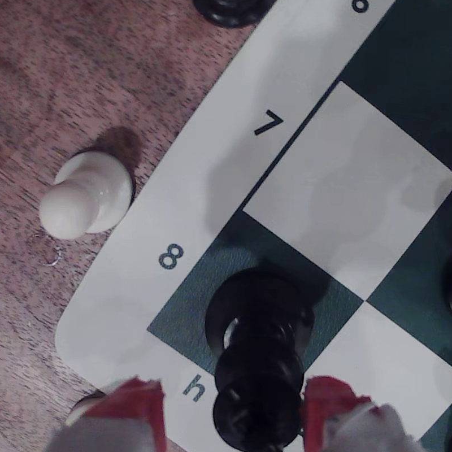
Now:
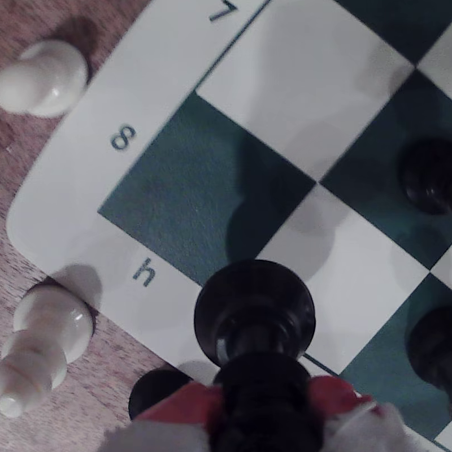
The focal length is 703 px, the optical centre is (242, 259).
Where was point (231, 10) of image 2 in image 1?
[277, 122]
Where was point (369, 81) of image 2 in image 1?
[414, 195]
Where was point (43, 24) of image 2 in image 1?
[82, 133]
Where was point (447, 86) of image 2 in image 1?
out of view
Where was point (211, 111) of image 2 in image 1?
[258, 229]
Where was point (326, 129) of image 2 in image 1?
[373, 248]
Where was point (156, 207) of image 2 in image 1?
[205, 324]
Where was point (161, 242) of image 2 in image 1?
[210, 358]
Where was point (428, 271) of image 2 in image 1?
out of view
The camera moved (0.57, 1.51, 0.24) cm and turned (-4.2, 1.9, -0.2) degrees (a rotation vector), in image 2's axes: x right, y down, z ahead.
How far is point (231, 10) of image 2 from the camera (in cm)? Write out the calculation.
Same point in image 1: (277, 122)
Lens distortion: too large to triangulate
Estimated depth: about 14.4 cm
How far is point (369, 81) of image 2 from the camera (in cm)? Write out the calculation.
Same point in image 1: (414, 195)
Lens distortion: too large to triangulate
Estimated depth: about 15.0 cm
